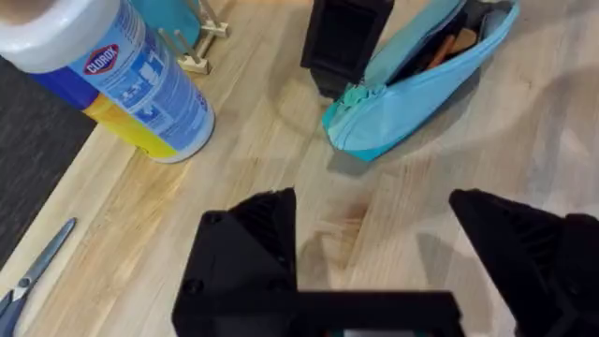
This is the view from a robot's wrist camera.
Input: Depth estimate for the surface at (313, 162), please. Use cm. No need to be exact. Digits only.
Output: 40
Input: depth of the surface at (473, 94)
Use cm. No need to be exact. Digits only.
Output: 39
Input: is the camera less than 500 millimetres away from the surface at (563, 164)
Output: yes
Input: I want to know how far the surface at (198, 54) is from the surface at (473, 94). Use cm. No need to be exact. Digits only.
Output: 37
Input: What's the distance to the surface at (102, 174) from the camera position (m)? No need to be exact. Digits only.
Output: 0.46
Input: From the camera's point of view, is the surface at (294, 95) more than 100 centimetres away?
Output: no
